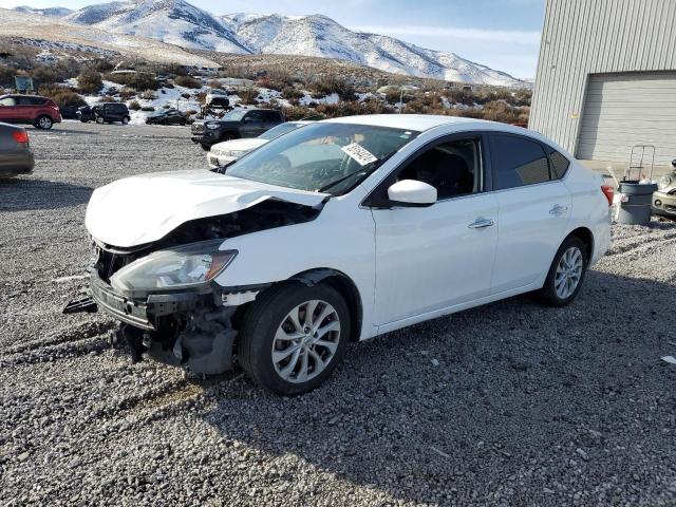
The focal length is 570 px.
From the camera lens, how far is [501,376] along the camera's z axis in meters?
3.92

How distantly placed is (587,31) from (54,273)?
1919cm

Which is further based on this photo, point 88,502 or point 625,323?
point 625,323

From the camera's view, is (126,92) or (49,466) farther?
(126,92)

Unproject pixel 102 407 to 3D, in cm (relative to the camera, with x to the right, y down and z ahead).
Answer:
(-134, 87, 327)

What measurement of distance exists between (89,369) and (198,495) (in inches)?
58.5

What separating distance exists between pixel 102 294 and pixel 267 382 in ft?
3.58

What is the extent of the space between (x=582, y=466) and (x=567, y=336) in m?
1.88

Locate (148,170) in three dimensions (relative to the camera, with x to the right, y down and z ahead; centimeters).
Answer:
(-448, -196, 1359)

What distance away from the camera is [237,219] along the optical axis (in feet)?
11.6

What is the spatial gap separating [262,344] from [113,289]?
2.98 feet

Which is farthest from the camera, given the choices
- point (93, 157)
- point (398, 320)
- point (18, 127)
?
point (93, 157)

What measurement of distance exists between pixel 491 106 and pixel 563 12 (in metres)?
36.6

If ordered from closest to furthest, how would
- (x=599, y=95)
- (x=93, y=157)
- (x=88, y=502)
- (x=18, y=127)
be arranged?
(x=88, y=502), (x=18, y=127), (x=93, y=157), (x=599, y=95)

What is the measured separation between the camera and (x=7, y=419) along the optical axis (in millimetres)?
3105

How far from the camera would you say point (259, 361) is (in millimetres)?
3209

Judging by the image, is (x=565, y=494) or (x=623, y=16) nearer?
(x=565, y=494)

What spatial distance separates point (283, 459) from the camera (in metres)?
2.90

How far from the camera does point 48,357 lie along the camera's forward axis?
3.82 meters

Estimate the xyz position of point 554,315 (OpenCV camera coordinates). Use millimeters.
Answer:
(1931, 552, 5137)

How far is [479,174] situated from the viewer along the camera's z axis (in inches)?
173

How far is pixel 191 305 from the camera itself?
3008 millimetres

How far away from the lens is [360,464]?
2.91 meters
